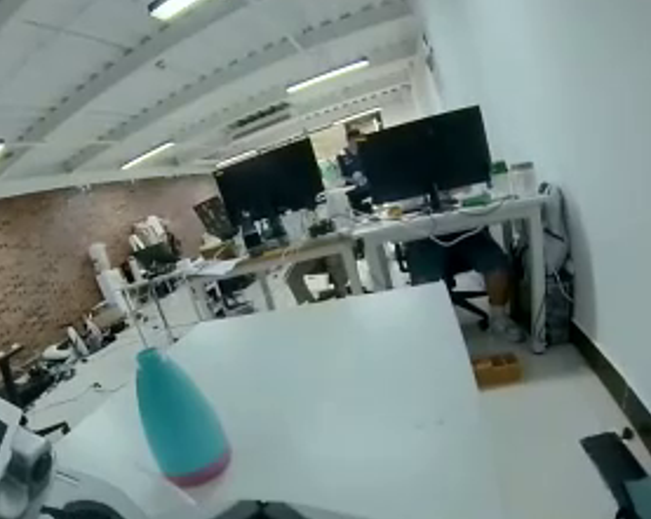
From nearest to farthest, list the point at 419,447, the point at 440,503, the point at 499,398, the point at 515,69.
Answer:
the point at 440,503
the point at 419,447
the point at 499,398
the point at 515,69

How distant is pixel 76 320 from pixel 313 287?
3.725m

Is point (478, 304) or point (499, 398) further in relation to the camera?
point (478, 304)

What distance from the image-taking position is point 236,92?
4.415m

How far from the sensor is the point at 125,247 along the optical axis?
4.933m

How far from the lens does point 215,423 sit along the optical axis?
314 mm

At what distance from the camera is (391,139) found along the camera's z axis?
169.0 centimetres

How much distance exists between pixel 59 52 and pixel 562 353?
12.951ft

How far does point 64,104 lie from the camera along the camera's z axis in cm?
306.2

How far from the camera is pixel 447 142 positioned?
1650mm

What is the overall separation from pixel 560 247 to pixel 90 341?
4.327 metres

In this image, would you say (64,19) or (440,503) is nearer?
(440,503)

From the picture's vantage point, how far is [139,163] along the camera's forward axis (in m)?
4.718

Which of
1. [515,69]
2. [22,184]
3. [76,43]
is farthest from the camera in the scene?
[22,184]

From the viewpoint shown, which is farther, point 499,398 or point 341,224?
point 341,224

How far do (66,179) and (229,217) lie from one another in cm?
419.3

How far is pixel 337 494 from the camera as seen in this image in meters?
0.259

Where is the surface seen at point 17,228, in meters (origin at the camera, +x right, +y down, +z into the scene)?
(-4.057, -0.581, 3.751)

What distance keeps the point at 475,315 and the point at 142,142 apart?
4.715 metres

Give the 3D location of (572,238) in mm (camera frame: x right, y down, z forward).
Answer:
(1121, -127, 1520)

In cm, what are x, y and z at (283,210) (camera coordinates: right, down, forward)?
(-22.5, -27.1, 193.9)

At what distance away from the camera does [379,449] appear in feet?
1.000

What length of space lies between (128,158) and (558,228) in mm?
5154
